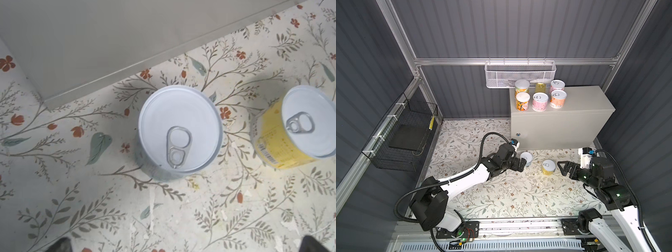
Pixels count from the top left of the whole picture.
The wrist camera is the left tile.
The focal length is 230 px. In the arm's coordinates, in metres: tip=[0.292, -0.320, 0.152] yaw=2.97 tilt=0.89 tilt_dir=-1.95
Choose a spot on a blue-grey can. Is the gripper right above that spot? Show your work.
Blue-grey can: at (178, 130)
Going straight down, the gripper lands at: (147, 236)
Error right in the picture ≈ 0.016 m
Error up in the picture ≈ 0.079 m
Picture right, in the arm's axes = (cos(yaw), sin(yaw)) = (cos(2.97), sin(2.97)) = (-0.985, 0.171)
Picture up, in the arm's axes = (-sin(yaw), cos(yaw)) = (-0.171, -0.985)
Move = error right × picture right + error up × picture up = 0.016 × (-0.985, 0.171) + 0.079 × (-0.171, -0.985) = (-0.029, -0.075) m
Goal = tip + move = (0.292, -0.320) + (-0.029, -0.075) = (0.263, -0.395) m
Length of the move = √((-0.029)² + (-0.075)²) = 0.080 m
Lined up (within 0.02 m)? 0.080 ≥ 0.02, so no
